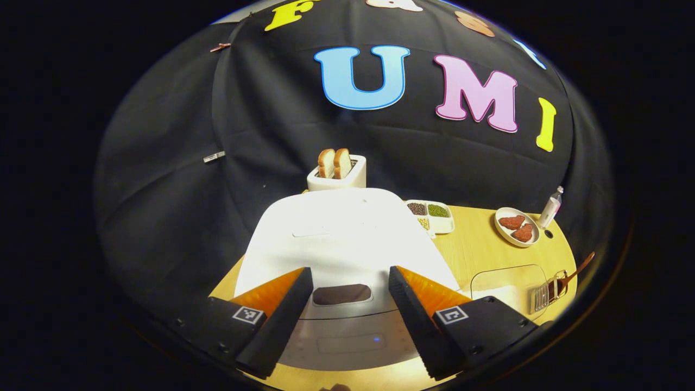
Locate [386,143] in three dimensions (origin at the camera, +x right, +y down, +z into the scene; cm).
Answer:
(12.9, -22.1, 55.9)

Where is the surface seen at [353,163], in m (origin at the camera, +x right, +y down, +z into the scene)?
(0.012, -0.126, 0.524)

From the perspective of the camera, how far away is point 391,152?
22.60 inches

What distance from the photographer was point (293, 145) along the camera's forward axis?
0.623m

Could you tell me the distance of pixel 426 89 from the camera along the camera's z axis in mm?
415

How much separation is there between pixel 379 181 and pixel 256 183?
21.88 inches

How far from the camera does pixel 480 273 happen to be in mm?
293

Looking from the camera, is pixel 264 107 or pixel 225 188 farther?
pixel 225 188

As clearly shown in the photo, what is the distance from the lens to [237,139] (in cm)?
60.3

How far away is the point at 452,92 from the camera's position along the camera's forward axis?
388 mm

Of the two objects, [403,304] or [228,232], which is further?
[228,232]

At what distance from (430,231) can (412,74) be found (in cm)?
56.1

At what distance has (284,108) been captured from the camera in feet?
1.765

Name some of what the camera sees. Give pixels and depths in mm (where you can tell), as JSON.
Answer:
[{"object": "wooden spoon", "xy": [573, 272]}, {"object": "toaster", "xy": [337, 184], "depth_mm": 425}, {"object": "clear rice container", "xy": [503, 283]}, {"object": "white rice cooker", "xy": [342, 233]}, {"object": "wire chopstick holder", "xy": [548, 289]}, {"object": "dark lid button", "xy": [342, 294]}]

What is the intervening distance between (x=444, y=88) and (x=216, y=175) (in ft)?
3.208

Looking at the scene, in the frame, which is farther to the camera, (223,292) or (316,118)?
(316,118)

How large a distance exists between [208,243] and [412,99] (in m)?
1.065

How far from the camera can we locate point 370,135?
558 millimetres
